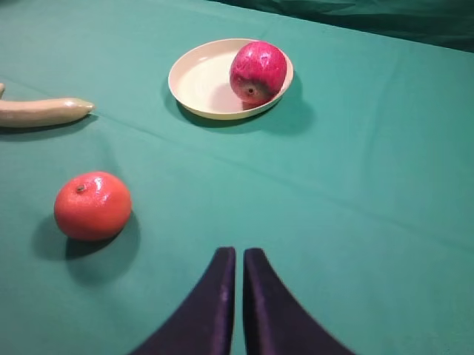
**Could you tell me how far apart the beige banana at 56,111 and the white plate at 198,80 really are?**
20.4 centimetres

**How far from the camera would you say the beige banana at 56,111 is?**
50.2 centimetres

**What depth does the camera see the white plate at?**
56.0 centimetres

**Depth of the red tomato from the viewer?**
36.3 centimetres

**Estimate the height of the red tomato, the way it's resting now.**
5.7 centimetres

